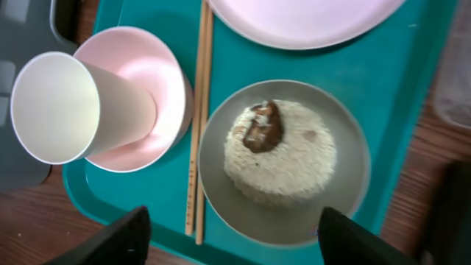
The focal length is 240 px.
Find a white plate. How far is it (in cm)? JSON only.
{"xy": [309, 18], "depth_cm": 20.0}
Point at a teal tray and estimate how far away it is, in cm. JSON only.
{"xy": [412, 87], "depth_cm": 18.6}
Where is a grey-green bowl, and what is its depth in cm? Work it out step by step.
Position in the image: (346, 199)
Edges: (214, 210), (350, 114)
Apparent size = sqrt((350 - 214)^2 + (210 - 114)^2) = 166 px
True size ≈ 12.0 cm
Distance from the camera = focal length * true size / apparent size = 240 * 12.0 / 166 = 17.3 cm
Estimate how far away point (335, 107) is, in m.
0.17
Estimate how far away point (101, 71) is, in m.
0.17
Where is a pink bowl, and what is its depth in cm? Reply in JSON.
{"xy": [159, 73], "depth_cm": 22.9}
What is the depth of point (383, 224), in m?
0.20
